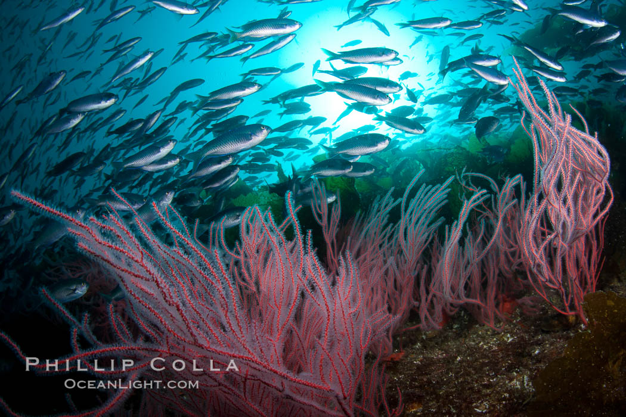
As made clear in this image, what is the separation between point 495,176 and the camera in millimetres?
5766

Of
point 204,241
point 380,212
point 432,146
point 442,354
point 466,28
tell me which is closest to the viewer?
point 442,354

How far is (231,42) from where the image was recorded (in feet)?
20.3

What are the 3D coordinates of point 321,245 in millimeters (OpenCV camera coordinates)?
(148, 637, 4367)

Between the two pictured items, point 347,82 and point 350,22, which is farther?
point 350,22

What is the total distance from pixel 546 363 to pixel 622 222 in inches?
78.4

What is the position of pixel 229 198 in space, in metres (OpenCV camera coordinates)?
(-2.57, -0.30, 7.88)

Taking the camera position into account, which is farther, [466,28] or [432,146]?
[432,146]

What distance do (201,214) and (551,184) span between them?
21.5ft

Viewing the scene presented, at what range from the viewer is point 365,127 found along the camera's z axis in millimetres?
18359

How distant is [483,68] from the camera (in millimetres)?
5840

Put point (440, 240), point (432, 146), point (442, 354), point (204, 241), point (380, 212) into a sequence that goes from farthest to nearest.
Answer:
point (432, 146) > point (204, 241) > point (440, 240) > point (380, 212) > point (442, 354)

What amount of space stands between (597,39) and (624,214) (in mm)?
6680

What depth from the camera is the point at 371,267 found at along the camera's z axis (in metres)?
3.45

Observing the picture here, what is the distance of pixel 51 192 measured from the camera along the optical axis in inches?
350

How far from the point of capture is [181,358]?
135 centimetres

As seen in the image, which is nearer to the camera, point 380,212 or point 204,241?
point 380,212

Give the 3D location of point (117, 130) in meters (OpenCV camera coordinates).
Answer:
(-4.30, -1.72, 5.60)

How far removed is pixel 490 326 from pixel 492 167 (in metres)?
5.18

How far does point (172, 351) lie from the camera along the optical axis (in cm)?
131

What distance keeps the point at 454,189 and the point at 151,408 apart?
5507mm

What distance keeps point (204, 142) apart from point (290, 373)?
11.1m

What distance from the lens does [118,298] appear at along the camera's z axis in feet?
10.6
